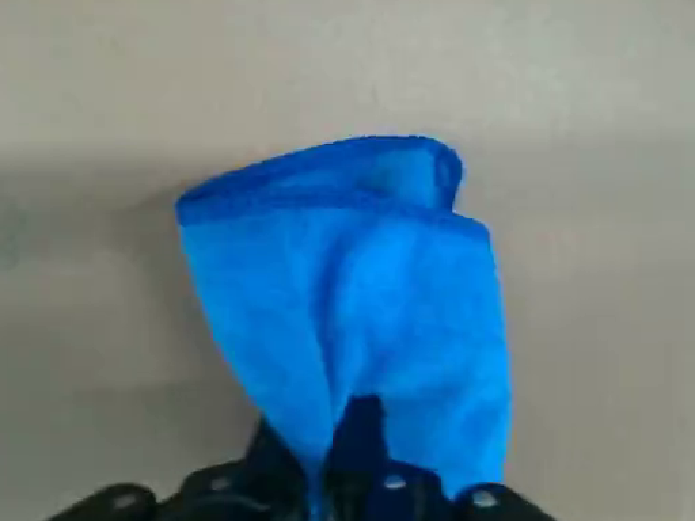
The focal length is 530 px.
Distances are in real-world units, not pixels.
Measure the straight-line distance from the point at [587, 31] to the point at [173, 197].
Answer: My estimate is 15.1 centimeters.
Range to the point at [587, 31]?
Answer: It's roughly 17.8 centimeters from the lens.
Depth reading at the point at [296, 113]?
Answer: Estimated at 16.9 centimeters.
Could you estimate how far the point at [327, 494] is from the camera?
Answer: Estimated at 11.3 centimeters.
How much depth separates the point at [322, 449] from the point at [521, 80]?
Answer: About 5.5 centimeters further away.
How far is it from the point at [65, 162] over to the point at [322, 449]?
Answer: About 11.6 centimeters apart.
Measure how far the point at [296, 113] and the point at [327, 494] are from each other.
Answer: 11.3 centimeters or so.
